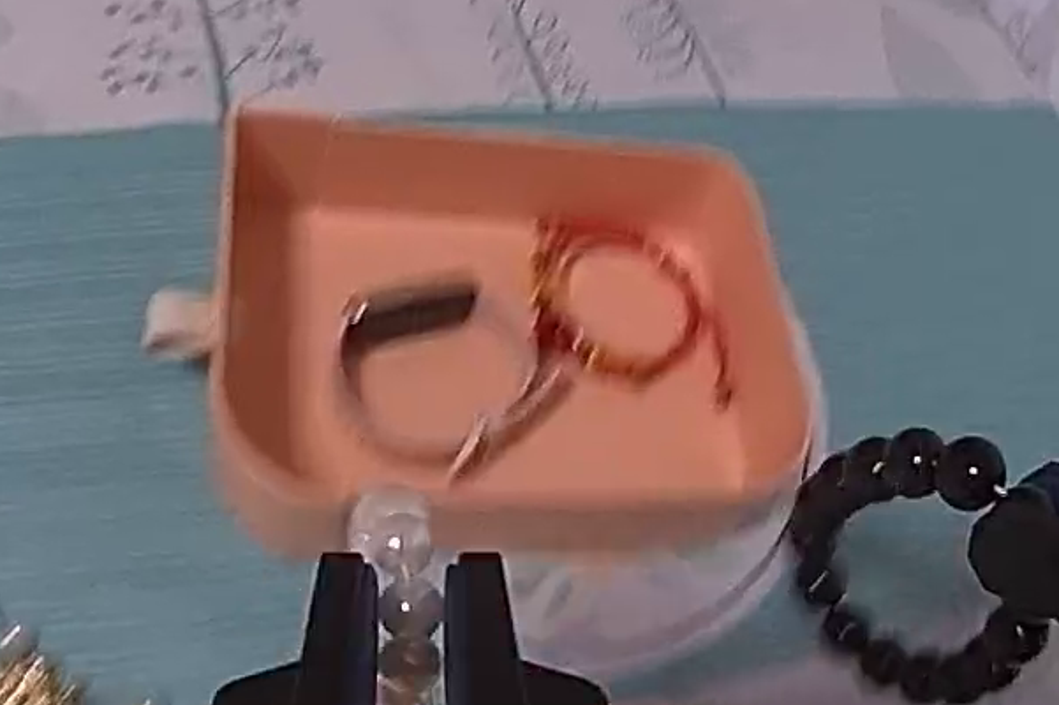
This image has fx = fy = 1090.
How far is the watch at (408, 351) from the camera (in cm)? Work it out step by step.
Real size ~ 6.7 cm
Edge pixels: (351, 303), (515, 440)
Apparent size = sqrt((515 - 351)**2 + (440 - 303)**2) = 214 px
Distance = focal length * real size / apparent size = 1090 * 6.7 / 214 = 34.1 cm
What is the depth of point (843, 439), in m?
0.37
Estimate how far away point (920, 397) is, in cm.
38.4
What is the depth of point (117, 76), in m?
0.41
